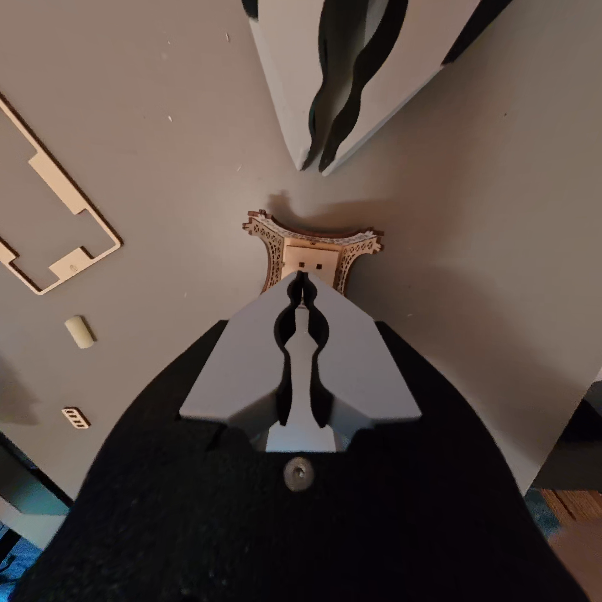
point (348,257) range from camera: 14.9 cm
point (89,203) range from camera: 15.7 cm
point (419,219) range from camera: 14.9 cm
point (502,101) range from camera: 12.0 cm
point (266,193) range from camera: 14.8 cm
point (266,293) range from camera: 11.3 cm
